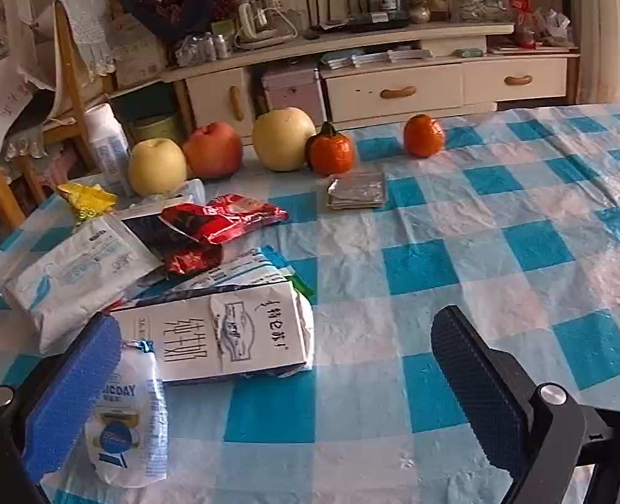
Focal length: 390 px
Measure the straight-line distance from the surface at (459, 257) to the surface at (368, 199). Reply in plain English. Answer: Straight line: 115 mm.
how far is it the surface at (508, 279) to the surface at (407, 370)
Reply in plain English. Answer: Just about 114 mm.
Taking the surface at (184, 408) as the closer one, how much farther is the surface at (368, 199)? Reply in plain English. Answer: The surface at (368, 199) sits 144 mm further back.
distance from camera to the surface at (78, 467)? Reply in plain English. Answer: It's about 196 mm away.
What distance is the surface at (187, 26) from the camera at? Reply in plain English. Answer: Around 1297 mm.
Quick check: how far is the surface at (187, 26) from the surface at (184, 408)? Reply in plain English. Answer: Close to 1518 mm.
